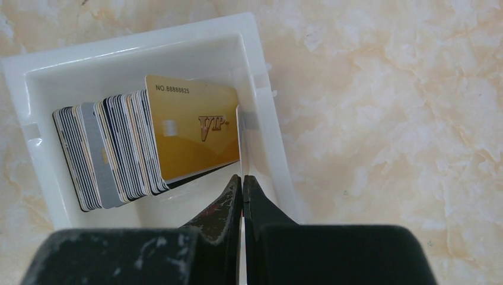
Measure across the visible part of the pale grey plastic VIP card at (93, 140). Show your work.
True span: about 5.5 cm
Opposite edges: (82, 104), (114, 207)
Apparent span = sqrt((114 - 82)^2 + (207 - 104)^2) = 108 px
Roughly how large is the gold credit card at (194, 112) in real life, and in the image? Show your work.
True span: about 5.5 cm
Opposite edges: (190, 81), (204, 171)
Apparent span = sqrt((204 - 190)^2 + (171 - 81)^2) = 91 px
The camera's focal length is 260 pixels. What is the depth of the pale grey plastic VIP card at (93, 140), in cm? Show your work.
Depth = focal length * true span / apparent span = 260 * 5.5 / 108 = 13.2 cm
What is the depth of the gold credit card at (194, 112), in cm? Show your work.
Depth = focal length * true span / apparent span = 260 * 5.5 / 91 = 15.7 cm
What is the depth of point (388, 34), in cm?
22.0
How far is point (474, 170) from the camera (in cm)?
24.0
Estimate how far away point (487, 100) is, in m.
0.24
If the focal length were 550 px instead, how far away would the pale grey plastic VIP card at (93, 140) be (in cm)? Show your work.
Depth = focal length * true span / apparent span = 550 * 5.5 / 108 = 28.0 cm
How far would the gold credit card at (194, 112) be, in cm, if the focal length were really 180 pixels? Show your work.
Depth = focal length * true span / apparent span = 180 * 5.5 / 91 = 10.9 cm
